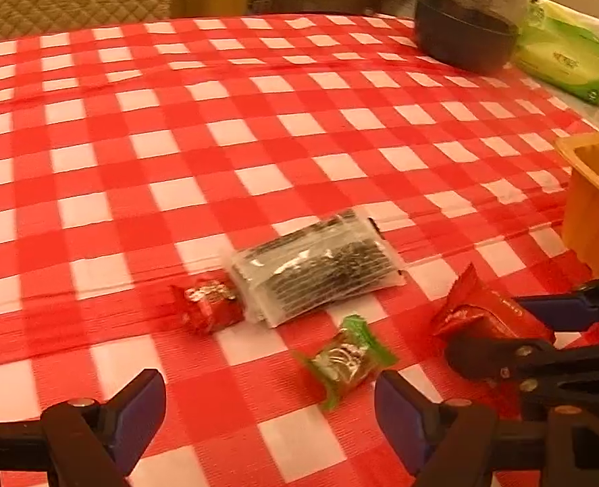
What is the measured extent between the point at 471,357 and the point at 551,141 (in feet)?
0.999

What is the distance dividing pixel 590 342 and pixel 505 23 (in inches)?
14.58

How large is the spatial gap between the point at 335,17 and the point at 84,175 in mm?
403

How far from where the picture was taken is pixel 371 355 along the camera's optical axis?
207mm

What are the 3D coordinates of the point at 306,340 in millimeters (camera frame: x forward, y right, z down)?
(220, 3, 43)

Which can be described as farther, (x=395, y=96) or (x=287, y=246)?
(x=395, y=96)

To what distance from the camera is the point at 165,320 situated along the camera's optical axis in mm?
214

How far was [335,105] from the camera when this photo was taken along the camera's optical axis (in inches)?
15.30

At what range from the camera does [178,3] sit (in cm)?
113.2

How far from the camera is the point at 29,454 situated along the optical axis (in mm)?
79

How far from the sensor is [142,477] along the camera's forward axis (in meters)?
0.162

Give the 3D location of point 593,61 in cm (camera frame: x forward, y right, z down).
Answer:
(53.2, 37.7, -23.1)

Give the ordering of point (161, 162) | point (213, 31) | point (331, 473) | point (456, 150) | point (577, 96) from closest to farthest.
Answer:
1. point (331, 473)
2. point (161, 162)
3. point (456, 150)
4. point (213, 31)
5. point (577, 96)

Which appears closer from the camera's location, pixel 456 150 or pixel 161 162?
pixel 161 162

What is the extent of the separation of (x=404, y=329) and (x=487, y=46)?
0.389 metres

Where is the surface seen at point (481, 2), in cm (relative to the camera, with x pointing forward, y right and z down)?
(45.8, 19.1, -25.0)

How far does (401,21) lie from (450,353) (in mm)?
519

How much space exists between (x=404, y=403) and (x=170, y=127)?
26.8 cm

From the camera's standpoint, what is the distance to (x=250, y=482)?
16.9cm

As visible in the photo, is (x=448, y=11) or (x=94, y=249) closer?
(x=94, y=249)

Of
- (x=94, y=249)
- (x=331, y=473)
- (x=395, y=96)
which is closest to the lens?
(x=331, y=473)

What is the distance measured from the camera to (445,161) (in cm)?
35.7

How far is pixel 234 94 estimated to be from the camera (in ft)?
1.214
